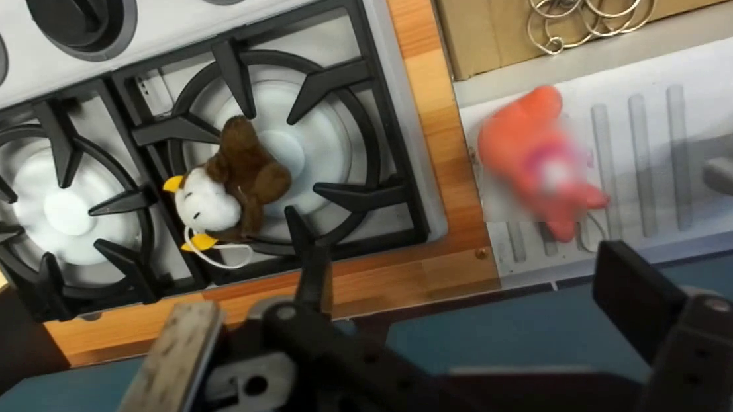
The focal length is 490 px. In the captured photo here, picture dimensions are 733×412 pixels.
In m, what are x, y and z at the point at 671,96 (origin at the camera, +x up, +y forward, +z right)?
(0.054, 0.234, 0.150)

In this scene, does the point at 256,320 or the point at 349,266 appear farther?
the point at 349,266

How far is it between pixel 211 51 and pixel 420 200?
12.9 cm

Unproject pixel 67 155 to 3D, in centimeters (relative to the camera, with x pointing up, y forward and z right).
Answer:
(2.8, 27.1, -16.2)

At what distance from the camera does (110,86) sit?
25.9 cm

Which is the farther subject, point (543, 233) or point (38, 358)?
point (38, 358)

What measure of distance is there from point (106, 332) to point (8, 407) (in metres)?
0.067

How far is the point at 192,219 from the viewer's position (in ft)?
0.776

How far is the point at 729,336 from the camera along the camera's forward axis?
98mm

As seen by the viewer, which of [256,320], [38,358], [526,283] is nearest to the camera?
[256,320]

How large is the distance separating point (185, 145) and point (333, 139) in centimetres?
8.1

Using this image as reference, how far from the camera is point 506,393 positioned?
0.087 meters

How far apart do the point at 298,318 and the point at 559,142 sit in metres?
0.178

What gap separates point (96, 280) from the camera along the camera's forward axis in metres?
0.318

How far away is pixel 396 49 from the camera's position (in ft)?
0.793

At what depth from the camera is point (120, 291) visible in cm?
31.3

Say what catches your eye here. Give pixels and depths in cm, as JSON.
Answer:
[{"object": "brown toy", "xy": [246, 169], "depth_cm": 24.1}, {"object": "stove", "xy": [161, 31], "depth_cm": 24.7}, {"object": "coral toy", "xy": [525, 143], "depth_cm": 23.8}]

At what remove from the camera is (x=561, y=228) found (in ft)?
0.838
